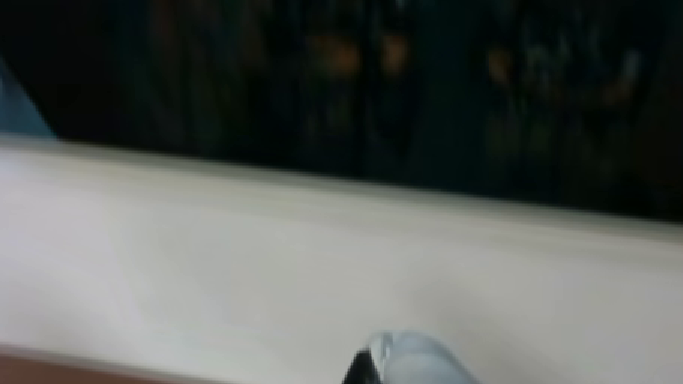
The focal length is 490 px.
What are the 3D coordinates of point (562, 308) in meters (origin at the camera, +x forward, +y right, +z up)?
(0.604, 0.287, -0.151)

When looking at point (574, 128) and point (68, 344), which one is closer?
point (574, 128)

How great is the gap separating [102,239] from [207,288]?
16.1cm

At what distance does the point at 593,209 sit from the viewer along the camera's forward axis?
1.901 ft

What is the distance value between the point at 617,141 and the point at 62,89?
2.268ft

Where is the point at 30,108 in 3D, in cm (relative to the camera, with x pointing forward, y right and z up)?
(68.8, -40.9, 11.0)

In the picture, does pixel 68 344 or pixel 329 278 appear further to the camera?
pixel 68 344

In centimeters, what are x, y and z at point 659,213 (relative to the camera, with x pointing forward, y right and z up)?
(56.1, 39.2, -2.6)

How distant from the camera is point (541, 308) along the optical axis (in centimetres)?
61.1

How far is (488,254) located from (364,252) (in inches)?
6.24

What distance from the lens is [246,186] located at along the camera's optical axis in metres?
0.629

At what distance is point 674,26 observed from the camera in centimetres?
47.1

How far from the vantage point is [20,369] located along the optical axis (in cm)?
84.1

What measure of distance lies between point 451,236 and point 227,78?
33.3 centimetres

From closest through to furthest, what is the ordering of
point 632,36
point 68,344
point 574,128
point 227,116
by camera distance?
point 632,36, point 574,128, point 227,116, point 68,344

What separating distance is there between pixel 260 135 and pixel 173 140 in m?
0.121

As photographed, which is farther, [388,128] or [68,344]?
[68,344]

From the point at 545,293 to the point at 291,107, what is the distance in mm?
396

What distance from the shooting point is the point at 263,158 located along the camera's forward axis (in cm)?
64.8

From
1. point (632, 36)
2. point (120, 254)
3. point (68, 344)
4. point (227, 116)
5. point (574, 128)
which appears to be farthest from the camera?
point (68, 344)

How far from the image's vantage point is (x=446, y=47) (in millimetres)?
534

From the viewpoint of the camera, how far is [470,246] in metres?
0.593

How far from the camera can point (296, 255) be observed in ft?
2.149
